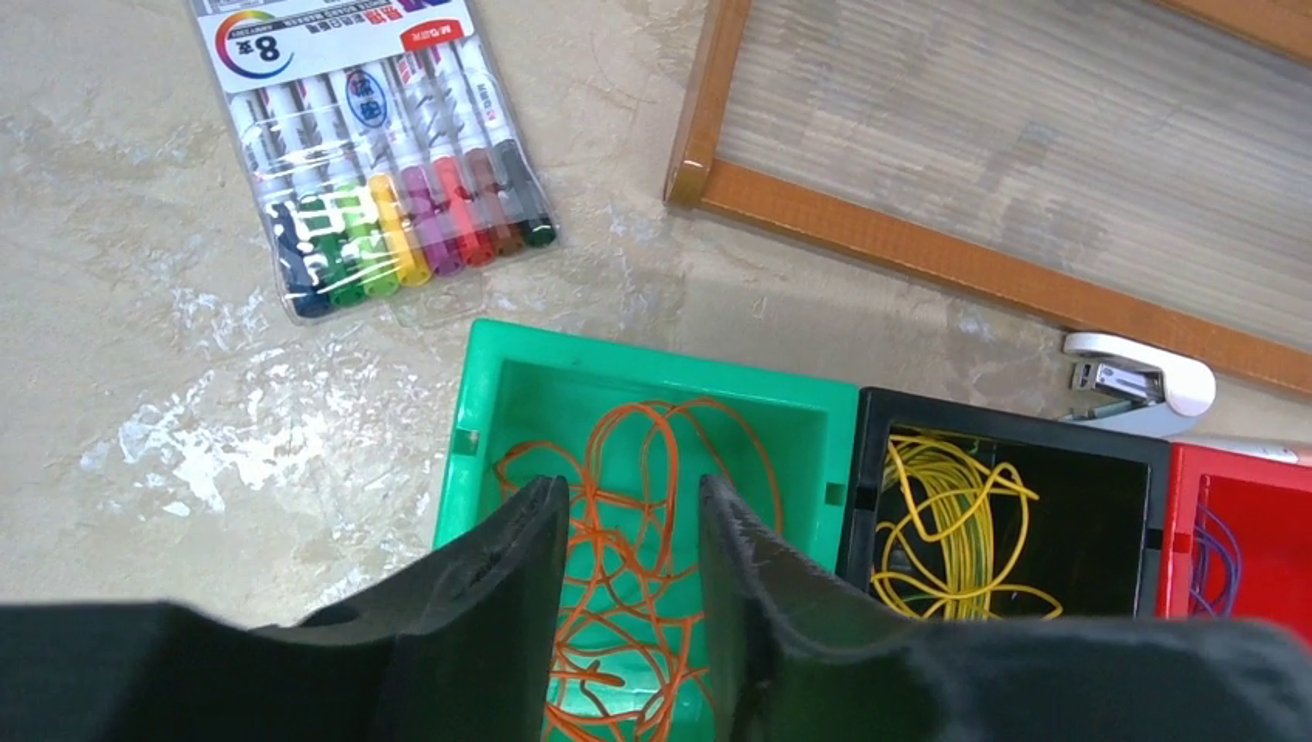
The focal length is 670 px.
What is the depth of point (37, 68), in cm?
23.8
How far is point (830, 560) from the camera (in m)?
0.205
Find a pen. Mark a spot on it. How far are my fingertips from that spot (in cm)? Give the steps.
Where the fingertips would meet: pixel (630, 490), depth ≈ 14.8 cm
Pen: pixel (297, 262), depth ≈ 24.1 cm
Forward = object depth - fingertip depth = 24.1 - 14.8 = 9.3 cm
Right of the fingertips ≈ -12.7 cm
Down from the fingertips ≈ -6.7 cm
Straight-line distance = √(forward² + right² + down²) = √(9.3² + (-12.7)² + (-6.7)²) = 17.1 cm
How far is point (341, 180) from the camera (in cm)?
24.6
